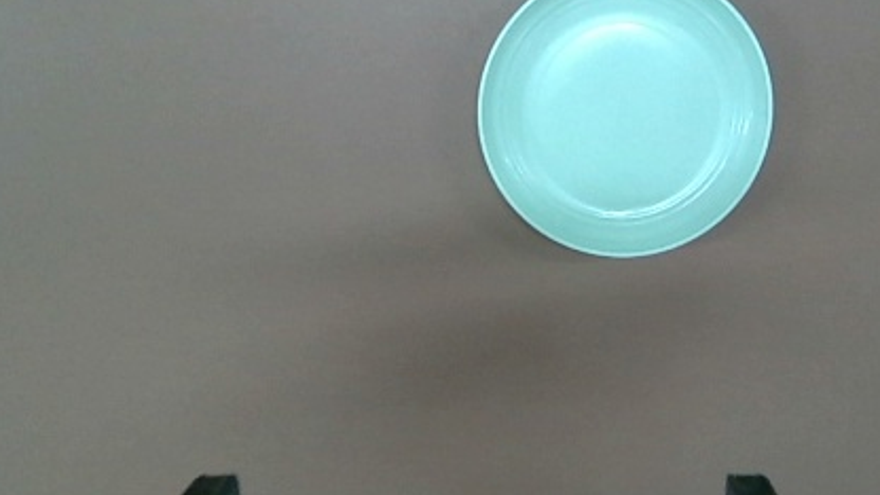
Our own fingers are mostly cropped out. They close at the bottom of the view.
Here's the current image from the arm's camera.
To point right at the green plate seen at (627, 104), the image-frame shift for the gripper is up.
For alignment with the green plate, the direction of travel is right.
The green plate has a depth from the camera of 565 mm.
